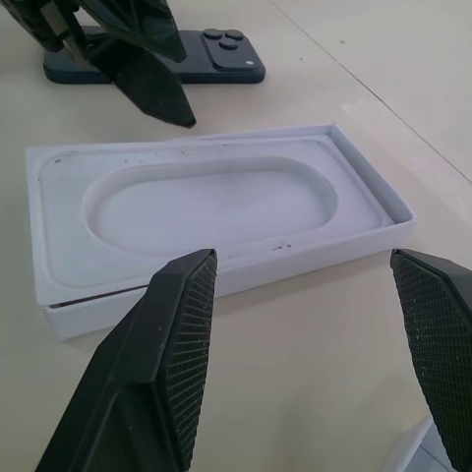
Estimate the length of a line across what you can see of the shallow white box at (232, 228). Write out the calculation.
Actual size: about 18.1 cm
Endpoints: (33, 244), (413, 215)
Size in the image = sqrt((413 - 33)^2 + (244 - 215)^2) = 381 px
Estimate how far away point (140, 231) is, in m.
0.184
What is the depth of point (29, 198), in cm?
16.8
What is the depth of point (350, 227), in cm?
20.1
